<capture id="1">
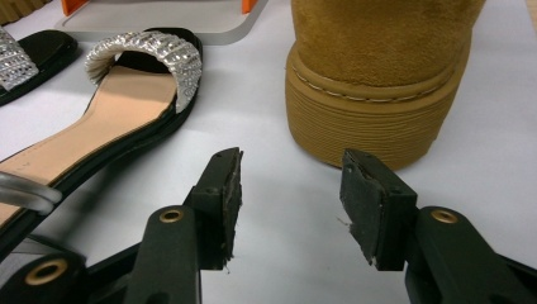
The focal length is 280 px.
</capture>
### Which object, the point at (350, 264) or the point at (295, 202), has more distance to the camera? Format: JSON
{"value": "point at (295, 202)"}

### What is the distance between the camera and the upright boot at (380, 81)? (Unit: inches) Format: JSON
{"value_in": 4.3}

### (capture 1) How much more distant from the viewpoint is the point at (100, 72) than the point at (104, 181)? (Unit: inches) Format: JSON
{"value_in": 1.7}

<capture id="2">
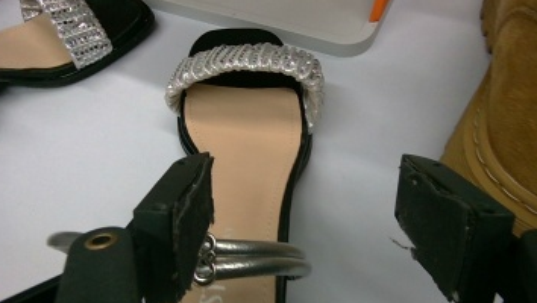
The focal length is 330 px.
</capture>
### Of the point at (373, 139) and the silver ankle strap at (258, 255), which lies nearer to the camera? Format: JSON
{"value": "silver ankle strap at (258, 255)"}

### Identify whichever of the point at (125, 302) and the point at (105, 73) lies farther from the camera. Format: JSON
{"value": "point at (105, 73)"}

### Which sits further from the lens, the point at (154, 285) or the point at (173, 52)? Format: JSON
{"value": "point at (173, 52)"}

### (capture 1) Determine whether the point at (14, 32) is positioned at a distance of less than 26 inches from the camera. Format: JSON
{"value": true}

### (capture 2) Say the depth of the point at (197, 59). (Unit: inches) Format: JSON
{"value_in": 7.9}

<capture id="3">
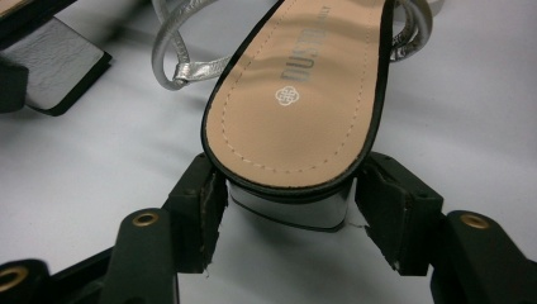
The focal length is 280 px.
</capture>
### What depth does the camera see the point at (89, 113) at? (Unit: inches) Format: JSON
{"value_in": 6.1}

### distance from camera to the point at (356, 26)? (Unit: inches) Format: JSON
{"value_in": 3.7}

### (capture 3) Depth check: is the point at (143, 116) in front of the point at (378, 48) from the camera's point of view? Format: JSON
{"value": false}

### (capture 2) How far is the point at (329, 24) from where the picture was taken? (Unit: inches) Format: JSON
{"value_in": 9.8}

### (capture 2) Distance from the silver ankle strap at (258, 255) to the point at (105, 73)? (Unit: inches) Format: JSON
{"value_in": 9.0}

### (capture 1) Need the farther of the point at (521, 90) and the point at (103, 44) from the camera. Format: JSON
{"value": "point at (103, 44)"}

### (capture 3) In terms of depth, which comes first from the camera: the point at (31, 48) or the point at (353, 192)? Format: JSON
{"value": "point at (353, 192)"}

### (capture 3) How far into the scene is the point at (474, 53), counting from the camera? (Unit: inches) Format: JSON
{"value_in": 6.0}

